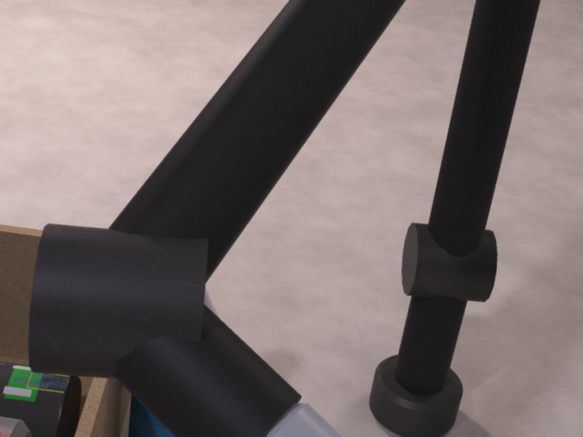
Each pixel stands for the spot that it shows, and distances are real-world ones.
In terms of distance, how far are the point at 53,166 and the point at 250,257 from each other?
0.242 meters

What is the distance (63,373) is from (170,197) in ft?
0.241

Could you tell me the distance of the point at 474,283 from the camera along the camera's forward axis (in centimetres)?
79.7

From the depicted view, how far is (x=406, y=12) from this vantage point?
1659mm

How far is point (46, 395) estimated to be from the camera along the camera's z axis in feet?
2.482

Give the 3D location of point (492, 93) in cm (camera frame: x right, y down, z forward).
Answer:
(13.1, -8.2, 73.4)

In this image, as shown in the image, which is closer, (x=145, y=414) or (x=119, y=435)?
(x=145, y=414)

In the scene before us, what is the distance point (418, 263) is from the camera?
0.790m

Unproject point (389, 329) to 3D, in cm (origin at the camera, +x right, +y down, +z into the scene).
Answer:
(8.6, 9.7, 98.3)

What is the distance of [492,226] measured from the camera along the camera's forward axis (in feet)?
3.804

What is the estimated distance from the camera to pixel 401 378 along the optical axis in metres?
0.861

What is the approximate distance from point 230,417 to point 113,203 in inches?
29.34

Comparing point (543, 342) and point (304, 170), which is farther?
point (304, 170)

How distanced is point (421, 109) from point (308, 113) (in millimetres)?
947

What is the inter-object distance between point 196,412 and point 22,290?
0.500 metres

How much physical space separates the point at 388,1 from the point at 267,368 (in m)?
0.179

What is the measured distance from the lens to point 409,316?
0.840 m

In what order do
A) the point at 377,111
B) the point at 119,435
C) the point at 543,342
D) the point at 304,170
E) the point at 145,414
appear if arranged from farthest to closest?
the point at 377,111 → the point at 304,170 → the point at 543,342 → the point at 119,435 → the point at 145,414

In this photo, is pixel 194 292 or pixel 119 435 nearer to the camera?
pixel 194 292

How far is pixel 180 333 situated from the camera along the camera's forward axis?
0.381 m

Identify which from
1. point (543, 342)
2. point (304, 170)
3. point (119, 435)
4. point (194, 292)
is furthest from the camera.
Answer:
point (304, 170)

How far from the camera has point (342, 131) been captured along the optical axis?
51.13 inches

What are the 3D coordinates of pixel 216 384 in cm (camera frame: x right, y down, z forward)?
(-2.5, 5.6, 37.8)
